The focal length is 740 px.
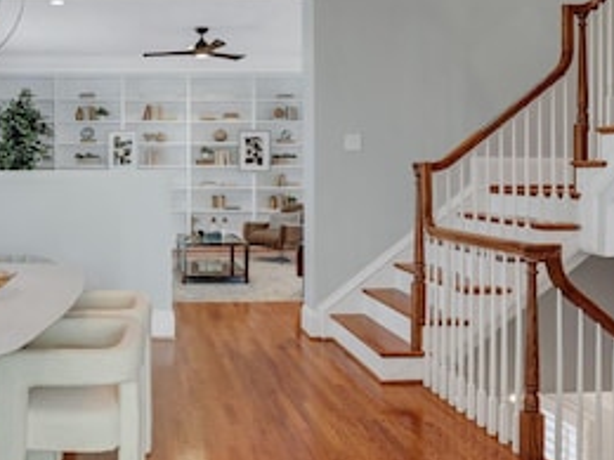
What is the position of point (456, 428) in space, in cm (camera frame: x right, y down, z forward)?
(65, 89, 370)

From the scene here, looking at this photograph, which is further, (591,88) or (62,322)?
(591,88)

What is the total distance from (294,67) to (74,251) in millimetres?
6396

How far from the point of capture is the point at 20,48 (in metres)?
8.83

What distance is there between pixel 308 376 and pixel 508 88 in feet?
8.57

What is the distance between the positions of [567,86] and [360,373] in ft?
7.84

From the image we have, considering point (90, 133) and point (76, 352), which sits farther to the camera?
point (90, 133)

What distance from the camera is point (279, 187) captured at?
11.0m

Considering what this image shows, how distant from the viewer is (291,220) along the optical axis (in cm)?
979

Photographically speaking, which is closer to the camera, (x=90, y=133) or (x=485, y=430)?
(x=485, y=430)

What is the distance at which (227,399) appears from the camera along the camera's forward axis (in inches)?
155

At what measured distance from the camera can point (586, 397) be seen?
5.66 metres

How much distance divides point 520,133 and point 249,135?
584 cm

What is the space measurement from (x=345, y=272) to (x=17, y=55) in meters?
6.30

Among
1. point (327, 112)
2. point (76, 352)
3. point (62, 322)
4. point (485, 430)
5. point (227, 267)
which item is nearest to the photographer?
point (76, 352)

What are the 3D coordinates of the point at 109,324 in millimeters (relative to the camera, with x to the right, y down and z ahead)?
(-735, 351, 2700)

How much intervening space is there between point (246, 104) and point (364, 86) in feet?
18.5

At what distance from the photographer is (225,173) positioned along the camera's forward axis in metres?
10.8

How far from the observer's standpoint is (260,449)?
3.29 meters

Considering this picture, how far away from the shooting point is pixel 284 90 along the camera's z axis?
1097 cm

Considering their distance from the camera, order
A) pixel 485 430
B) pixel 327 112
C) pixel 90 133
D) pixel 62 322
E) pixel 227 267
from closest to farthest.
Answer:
1. pixel 62 322
2. pixel 485 430
3. pixel 327 112
4. pixel 227 267
5. pixel 90 133

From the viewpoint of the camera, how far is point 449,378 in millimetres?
4061

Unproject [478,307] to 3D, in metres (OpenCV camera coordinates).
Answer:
(0.86, 0.39, 4.22)
